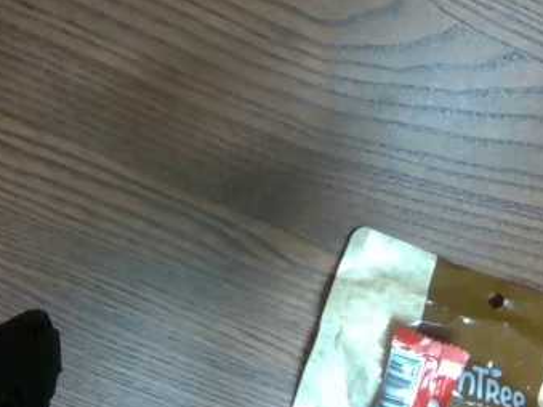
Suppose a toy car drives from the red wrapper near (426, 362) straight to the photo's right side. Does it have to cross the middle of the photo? no
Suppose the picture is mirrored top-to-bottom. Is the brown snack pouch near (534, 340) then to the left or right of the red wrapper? right
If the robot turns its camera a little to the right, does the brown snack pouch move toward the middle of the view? yes
